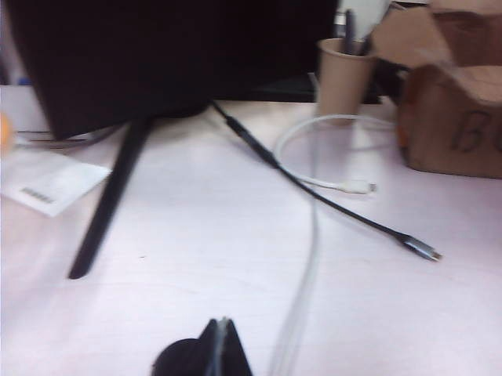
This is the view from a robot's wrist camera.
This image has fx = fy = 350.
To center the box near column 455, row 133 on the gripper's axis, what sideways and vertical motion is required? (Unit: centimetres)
It's 20.3 cm right and 4.5 cm down in the gripper's frame.
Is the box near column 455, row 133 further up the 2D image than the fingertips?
Yes.
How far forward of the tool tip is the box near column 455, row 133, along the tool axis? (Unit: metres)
0.276 m more.
